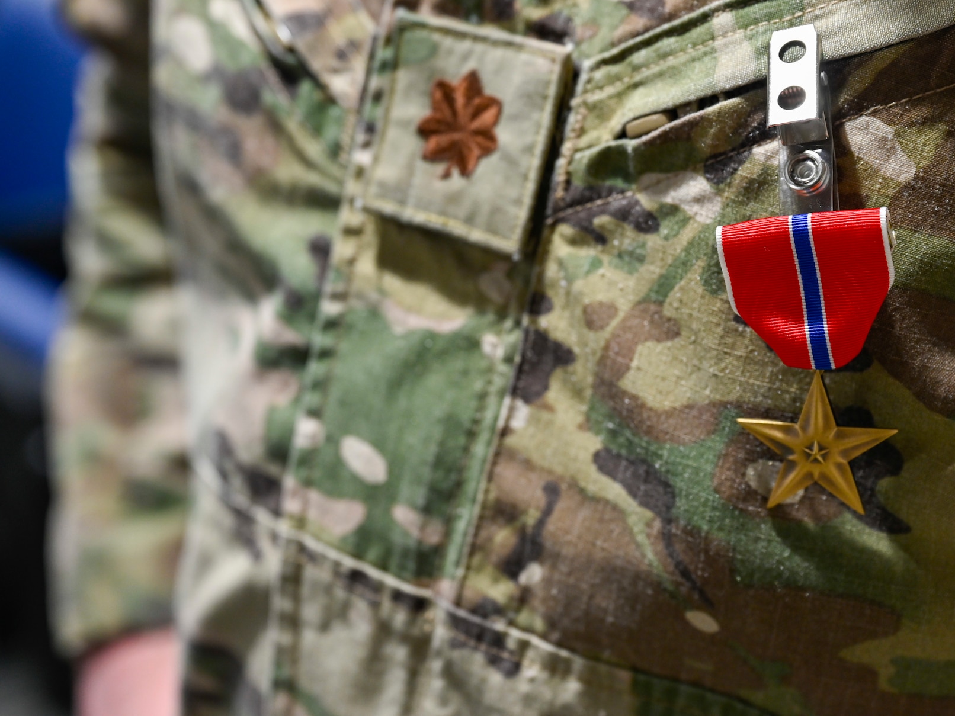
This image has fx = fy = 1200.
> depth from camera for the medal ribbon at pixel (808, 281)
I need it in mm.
258
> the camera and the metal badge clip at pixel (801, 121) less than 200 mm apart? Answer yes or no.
no
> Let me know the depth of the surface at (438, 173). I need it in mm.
309
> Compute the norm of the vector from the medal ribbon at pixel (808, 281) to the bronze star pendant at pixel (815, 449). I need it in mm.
38
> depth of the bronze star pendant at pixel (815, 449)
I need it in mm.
265
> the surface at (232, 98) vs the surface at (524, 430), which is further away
surface at (232, 98)
